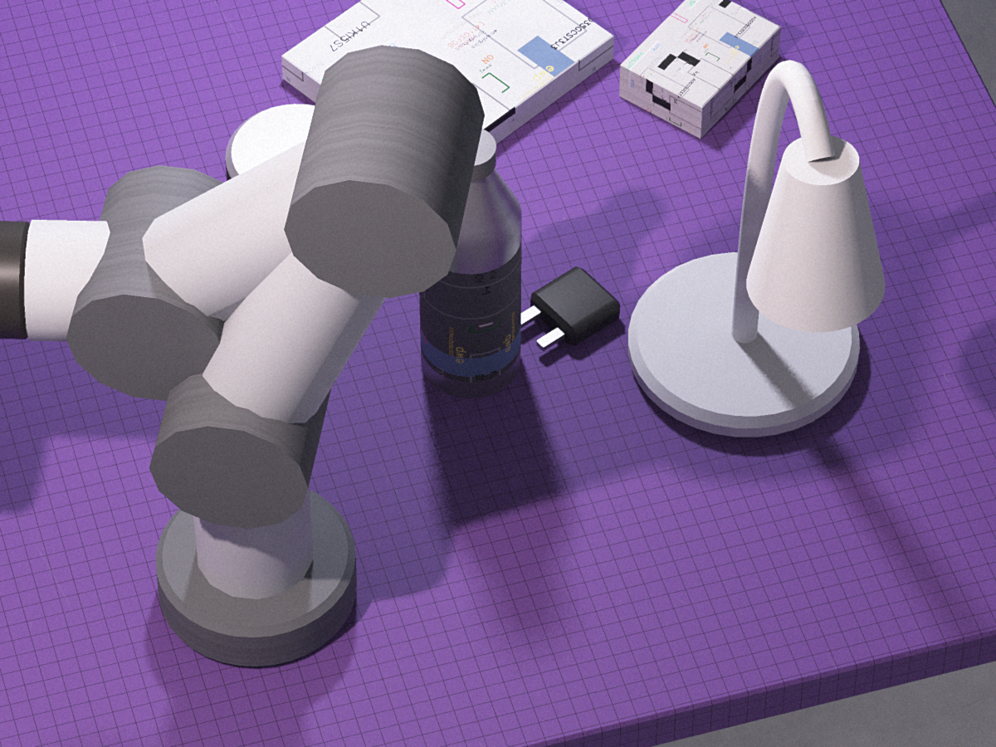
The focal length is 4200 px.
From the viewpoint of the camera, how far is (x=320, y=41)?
8.567 feet

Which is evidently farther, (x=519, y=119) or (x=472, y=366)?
(x=519, y=119)

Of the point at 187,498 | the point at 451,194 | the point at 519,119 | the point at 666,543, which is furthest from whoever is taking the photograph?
the point at 519,119

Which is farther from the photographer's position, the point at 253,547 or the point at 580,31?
the point at 580,31

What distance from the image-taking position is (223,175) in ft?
8.425

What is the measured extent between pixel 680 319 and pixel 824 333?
8.5cm

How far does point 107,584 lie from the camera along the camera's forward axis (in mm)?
2367

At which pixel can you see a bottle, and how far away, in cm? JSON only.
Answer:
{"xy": [477, 292], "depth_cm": 238.2}

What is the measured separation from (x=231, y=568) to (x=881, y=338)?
0.436 metres

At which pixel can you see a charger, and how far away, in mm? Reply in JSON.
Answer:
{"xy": [571, 308], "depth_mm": 2477}

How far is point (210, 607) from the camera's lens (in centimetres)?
231.2

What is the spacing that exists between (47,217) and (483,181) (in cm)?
33.7

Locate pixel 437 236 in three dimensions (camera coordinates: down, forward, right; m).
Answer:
(-0.067, 2.041, -0.029)

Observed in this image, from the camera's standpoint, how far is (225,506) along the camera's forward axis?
2.233m

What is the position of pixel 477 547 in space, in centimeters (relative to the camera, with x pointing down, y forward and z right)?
(9.9, 238.4, -1.2)

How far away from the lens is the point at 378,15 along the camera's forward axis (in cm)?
262.6

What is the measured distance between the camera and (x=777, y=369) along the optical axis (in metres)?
2.445

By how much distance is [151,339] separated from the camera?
7.207 feet
